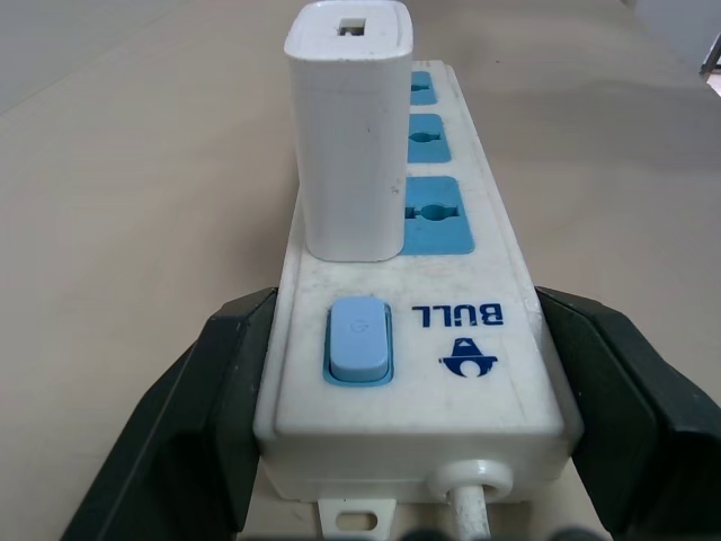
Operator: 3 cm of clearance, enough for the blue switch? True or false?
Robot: true
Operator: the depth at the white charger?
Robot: 8.3 cm
